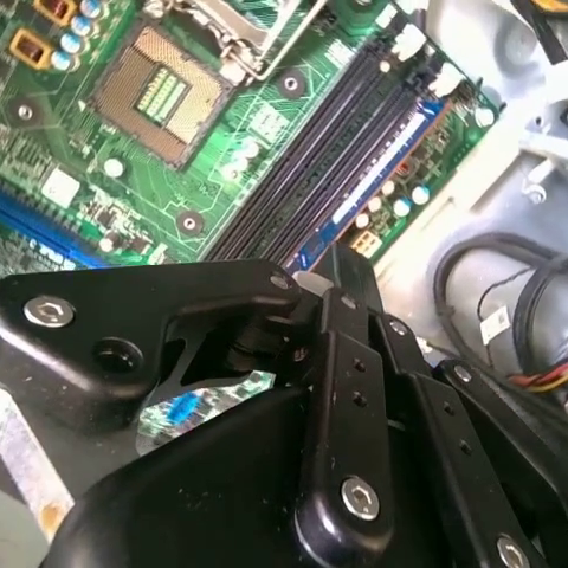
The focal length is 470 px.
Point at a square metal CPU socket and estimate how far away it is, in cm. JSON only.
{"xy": [156, 94], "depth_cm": 18.9}
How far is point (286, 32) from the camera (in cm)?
18.1
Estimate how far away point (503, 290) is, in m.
0.265
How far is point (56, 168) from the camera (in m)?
0.197
